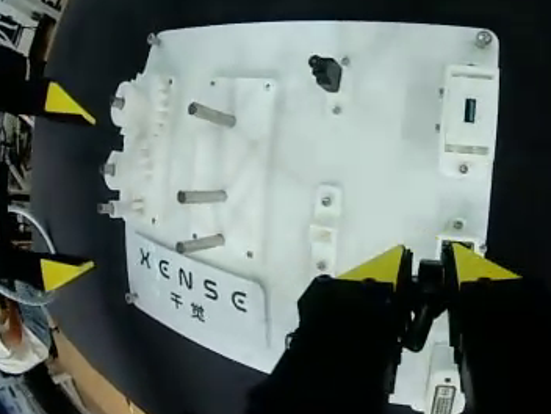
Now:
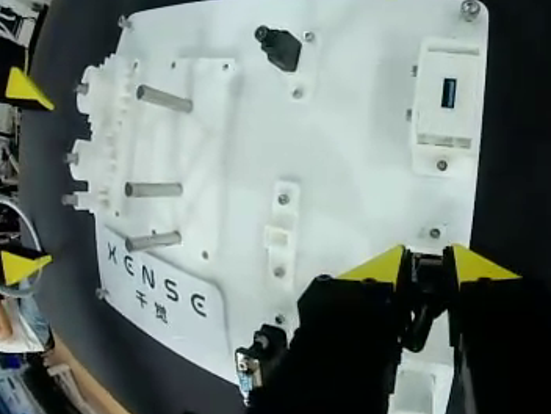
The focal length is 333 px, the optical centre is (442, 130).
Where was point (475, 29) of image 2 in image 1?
[487, 55]
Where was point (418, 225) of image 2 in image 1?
[445, 219]
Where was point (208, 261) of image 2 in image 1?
[253, 260]
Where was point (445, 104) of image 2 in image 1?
[467, 119]
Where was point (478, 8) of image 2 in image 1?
[490, 38]
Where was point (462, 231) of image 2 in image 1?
[480, 225]
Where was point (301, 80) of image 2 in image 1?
[340, 99]
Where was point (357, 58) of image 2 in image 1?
[389, 80]
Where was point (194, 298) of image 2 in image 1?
[235, 296]
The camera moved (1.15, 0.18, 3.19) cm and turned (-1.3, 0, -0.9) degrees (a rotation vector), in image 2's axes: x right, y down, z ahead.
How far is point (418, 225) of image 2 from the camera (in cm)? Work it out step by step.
In image 1: (445, 219)
Lens distortion: small
Corrected for the turn = (445, 219) rotated by (1.3, 0, 0.9) degrees = (444, 211)
Disparity in x = 444 - 418 = 26 px
Pixels from centre = 444 - 442 = 2 px
Depth = (focal length × move right - pixels from centre × move ahead) / disparity = (333 × 1.15 - 2 × 3.19) / 26 = (382.95 - 6.38) / 26 = 376.57 / 26 = 14.5 cm
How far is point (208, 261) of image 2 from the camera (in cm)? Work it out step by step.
In image 1: (253, 260)
Lens distortion: too large to triangulate
Depth ≈ 14.5 cm
